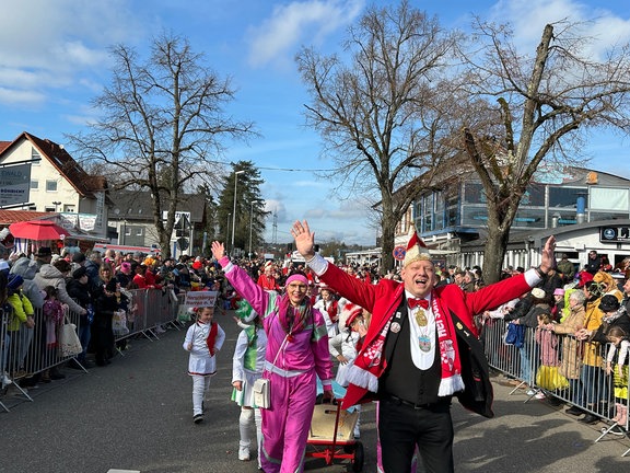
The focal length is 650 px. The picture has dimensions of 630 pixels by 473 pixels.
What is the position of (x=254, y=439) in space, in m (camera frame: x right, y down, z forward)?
(-0.63, 2.11, 6.70)

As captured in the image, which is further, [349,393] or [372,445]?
[372,445]

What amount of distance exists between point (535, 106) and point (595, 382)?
9.77 m

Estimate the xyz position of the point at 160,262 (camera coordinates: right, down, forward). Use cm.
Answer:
(-541, 90, 2255)

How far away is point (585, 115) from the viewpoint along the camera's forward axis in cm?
1539

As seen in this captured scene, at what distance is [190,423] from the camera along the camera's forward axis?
24.3 ft

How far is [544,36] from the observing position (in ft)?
54.0

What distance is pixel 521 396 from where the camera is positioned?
9.76 m

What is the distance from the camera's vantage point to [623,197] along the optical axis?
42597 millimetres

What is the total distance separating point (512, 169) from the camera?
16555 mm

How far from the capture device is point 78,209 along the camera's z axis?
2203 inches

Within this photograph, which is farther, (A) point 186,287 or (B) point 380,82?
(B) point 380,82

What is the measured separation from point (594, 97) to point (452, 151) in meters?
6.02

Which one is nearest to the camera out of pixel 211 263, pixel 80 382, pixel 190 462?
pixel 190 462

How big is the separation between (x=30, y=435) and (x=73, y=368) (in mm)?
4541

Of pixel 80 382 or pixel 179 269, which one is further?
pixel 179 269

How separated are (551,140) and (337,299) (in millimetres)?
8542

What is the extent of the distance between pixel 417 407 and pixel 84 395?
20.4 feet

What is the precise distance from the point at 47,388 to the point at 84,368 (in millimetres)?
1651

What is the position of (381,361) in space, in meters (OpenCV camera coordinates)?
(0.40, 0.76, 3.93)

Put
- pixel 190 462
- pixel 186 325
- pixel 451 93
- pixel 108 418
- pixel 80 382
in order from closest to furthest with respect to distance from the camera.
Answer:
pixel 190 462 < pixel 108 418 < pixel 80 382 < pixel 451 93 < pixel 186 325

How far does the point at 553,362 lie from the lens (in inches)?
361

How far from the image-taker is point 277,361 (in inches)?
211
